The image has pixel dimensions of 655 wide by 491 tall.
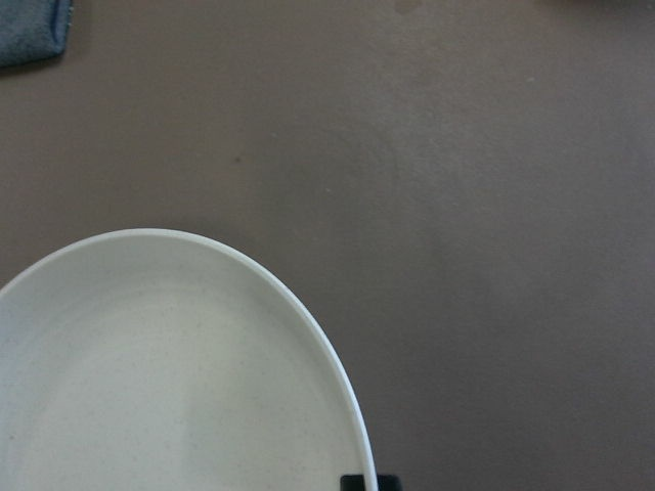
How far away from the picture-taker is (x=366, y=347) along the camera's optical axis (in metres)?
0.191

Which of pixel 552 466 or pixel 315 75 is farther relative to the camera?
pixel 315 75

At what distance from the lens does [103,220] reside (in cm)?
23.5

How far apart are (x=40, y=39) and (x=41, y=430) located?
208 millimetres

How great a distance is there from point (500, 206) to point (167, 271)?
5.63 inches

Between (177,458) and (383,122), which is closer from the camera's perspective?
(177,458)

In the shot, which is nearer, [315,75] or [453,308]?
[453,308]

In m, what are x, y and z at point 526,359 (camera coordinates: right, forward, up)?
(0.074, 0.177, -0.043)

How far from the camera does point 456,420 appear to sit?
0.579ft

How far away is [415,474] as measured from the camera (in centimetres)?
17.4

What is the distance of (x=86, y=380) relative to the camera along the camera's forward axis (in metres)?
0.208

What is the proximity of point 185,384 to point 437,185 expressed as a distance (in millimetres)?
136

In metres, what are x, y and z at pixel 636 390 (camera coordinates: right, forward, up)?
(0.109, 0.167, -0.052)

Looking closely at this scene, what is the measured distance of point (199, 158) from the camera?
23.3cm

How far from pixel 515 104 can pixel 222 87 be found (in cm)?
14.2

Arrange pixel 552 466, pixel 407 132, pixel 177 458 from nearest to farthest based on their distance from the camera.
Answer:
pixel 552 466 < pixel 177 458 < pixel 407 132

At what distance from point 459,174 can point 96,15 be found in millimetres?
230

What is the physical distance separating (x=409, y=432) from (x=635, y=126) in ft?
0.503

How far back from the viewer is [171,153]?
237mm

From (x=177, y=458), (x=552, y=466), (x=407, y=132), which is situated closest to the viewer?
(x=552, y=466)

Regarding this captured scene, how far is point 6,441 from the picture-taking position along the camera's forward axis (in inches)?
8.12

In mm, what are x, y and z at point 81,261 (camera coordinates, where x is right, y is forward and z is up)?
(-103, 197, -7)

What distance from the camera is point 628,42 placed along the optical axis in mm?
204
